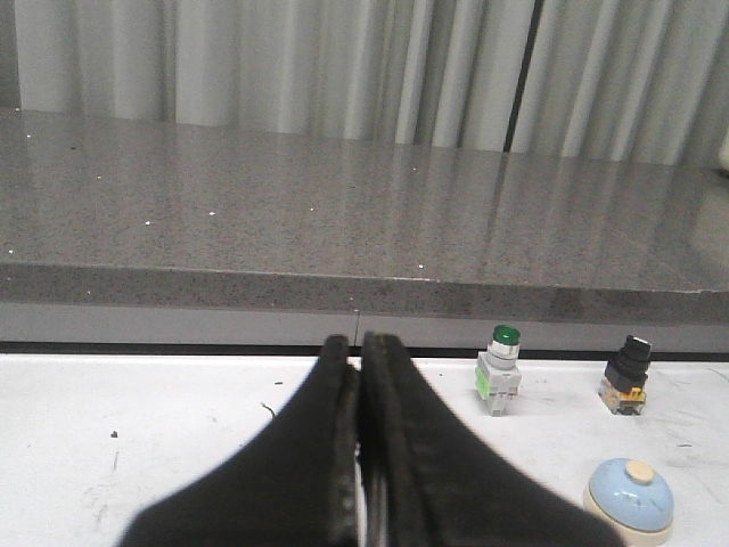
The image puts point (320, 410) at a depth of 3 inches.
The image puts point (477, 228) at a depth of 28 inches.
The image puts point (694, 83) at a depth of 47 inches.
